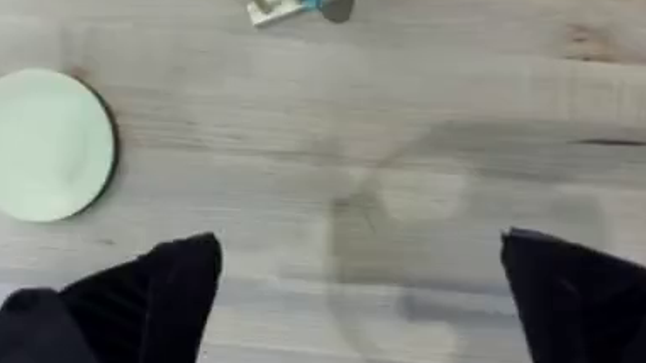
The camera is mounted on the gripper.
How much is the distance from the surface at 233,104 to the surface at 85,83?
Around 11.4 cm
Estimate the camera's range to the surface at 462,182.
Around 45.7 cm
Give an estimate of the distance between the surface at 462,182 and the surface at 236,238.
Around 17.5 cm
